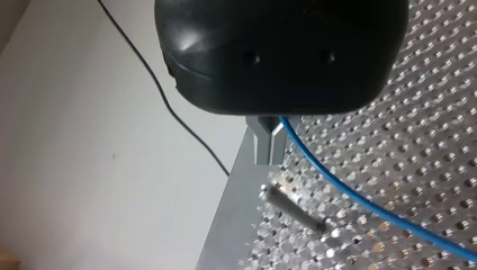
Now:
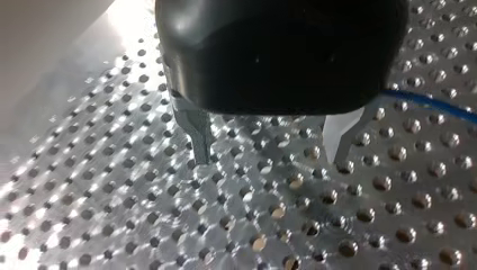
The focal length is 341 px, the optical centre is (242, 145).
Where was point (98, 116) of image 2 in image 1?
out of view
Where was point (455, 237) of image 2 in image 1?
out of view
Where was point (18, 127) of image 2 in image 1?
out of view
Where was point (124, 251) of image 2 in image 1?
out of view
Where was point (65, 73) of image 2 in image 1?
[216, 258]
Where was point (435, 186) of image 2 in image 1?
out of view
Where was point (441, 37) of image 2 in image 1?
out of view
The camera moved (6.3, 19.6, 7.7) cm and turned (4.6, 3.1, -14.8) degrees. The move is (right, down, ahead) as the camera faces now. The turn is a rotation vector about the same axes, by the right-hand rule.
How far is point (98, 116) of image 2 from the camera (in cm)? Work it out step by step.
Match in image 1: out of view, so can't triangulate
Estimated depth: about 24.9 cm
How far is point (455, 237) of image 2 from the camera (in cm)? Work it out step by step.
Match in image 1: out of view, so can't triangulate
Estimated depth: about 16.0 cm
